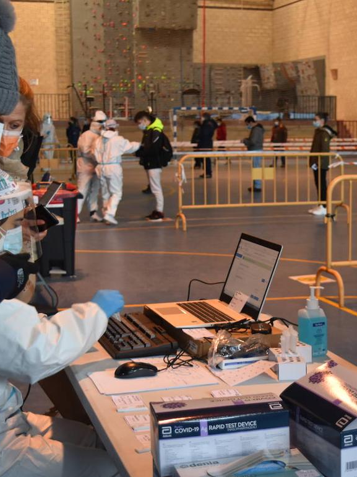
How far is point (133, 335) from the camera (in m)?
3.158
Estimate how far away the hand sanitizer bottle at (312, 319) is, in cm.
299.0
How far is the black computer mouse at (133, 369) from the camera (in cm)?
280.9
